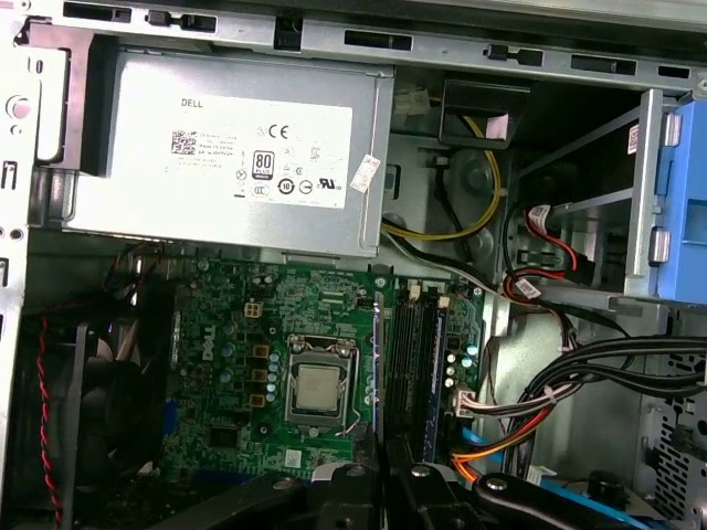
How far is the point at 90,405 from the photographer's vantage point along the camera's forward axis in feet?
0.672

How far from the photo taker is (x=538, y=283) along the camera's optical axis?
11.36 inches

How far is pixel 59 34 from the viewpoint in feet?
0.559

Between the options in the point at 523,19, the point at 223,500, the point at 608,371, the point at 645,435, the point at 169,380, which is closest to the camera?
the point at 223,500

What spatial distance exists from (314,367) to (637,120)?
0.795 feet

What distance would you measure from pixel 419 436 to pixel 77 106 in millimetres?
283

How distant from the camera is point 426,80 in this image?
7.60 inches

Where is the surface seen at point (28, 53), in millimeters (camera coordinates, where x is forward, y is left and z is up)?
(168, 127, 84)

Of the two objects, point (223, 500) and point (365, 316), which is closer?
point (223, 500)

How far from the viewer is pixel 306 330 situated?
32.6 cm

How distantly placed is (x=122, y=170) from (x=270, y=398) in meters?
0.195

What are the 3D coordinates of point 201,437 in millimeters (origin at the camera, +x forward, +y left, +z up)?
(325, 114, -126)

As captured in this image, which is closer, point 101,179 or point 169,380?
point 101,179

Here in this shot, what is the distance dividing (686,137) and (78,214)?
253 millimetres

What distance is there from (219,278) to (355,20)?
0.210 m

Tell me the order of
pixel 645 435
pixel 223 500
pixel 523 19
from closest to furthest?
pixel 223 500, pixel 523 19, pixel 645 435

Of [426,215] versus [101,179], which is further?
[426,215]

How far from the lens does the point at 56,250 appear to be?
0.641 feet

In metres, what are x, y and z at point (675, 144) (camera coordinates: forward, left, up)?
(0.178, -0.133, 0.052)

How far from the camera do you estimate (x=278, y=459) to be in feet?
1.069

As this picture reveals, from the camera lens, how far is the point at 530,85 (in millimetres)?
183

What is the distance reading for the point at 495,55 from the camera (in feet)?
0.571

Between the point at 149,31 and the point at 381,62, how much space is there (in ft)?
0.306
